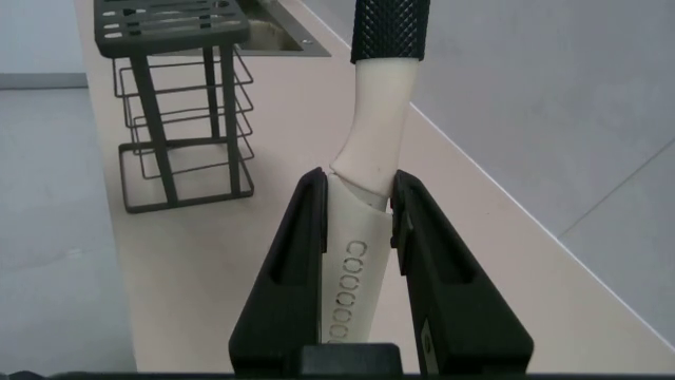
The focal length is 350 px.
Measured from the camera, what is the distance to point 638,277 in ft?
1.518

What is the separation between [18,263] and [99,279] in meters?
0.235

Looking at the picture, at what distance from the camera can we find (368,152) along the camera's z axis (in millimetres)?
110

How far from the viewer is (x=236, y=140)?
384mm

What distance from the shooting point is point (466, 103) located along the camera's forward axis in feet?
2.125

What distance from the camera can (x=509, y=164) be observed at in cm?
59.2

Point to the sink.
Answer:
(280,26)

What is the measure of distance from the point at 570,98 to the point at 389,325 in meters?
0.414

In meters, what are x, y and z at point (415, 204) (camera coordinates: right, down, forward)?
(0.024, 0.005, 0.105)

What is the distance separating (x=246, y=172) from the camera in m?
0.457

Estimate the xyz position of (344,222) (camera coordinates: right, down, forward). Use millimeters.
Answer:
(3, 12, 119)

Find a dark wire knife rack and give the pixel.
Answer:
(174, 106)

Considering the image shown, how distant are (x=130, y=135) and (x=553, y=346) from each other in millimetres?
581

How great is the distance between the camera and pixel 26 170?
1.244 m

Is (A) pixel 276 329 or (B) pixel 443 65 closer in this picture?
(A) pixel 276 329

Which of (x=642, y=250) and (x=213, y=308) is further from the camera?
(x=642, y=250)

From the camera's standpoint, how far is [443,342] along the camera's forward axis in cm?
6.7

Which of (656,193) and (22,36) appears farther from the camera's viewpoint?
(22,36)

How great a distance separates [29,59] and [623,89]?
1.871m
